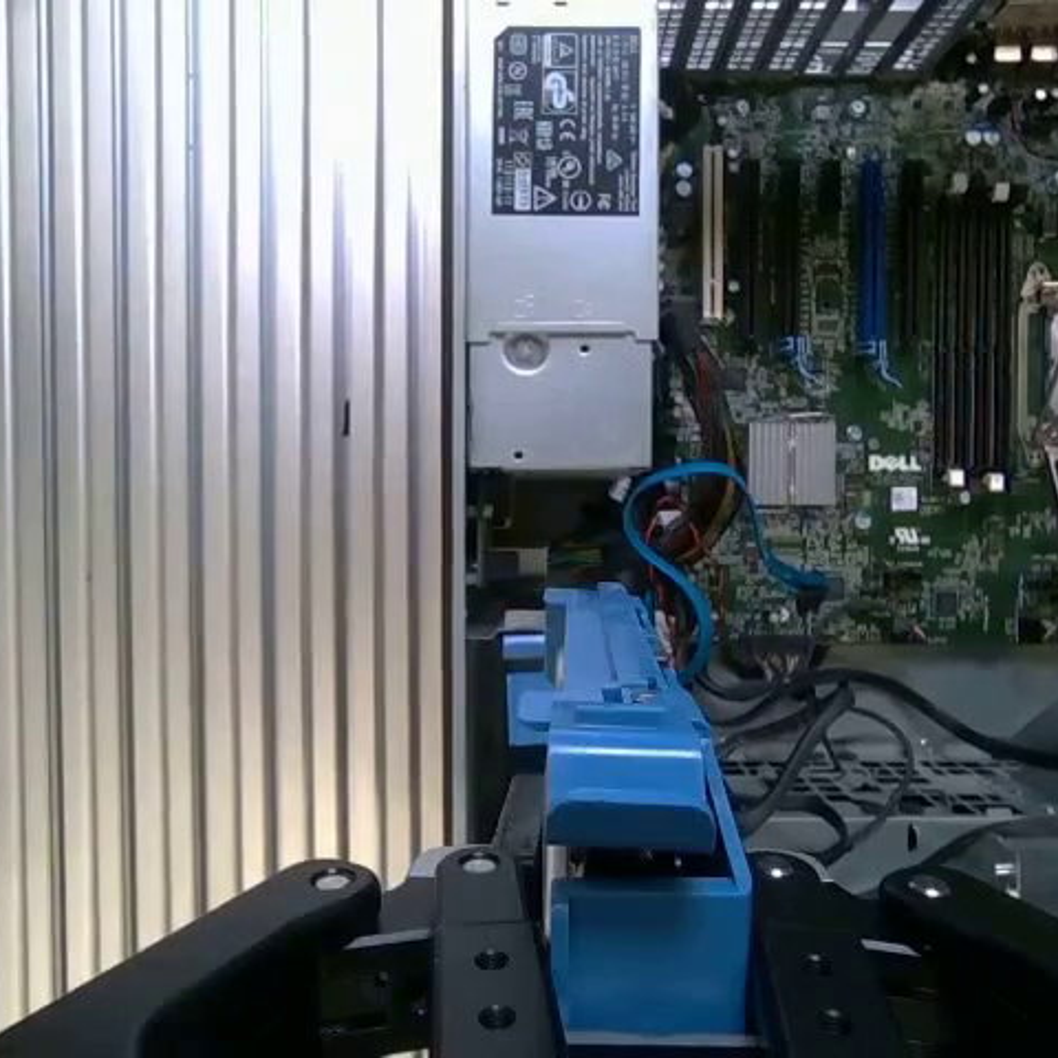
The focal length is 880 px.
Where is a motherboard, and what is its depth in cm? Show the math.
Position in the image: (962, 292)
Edges: (949, 82), (949, 642)
Size in the image = 642 - 82 = 560 px
Real size ~ 28.3 cm
Distance from the camera = focal length * real size / size in the image = 880 * 28.3 / 560 = 44.5 cm
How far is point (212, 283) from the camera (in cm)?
45.6
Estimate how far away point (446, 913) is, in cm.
10.0
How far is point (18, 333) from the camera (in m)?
0.456
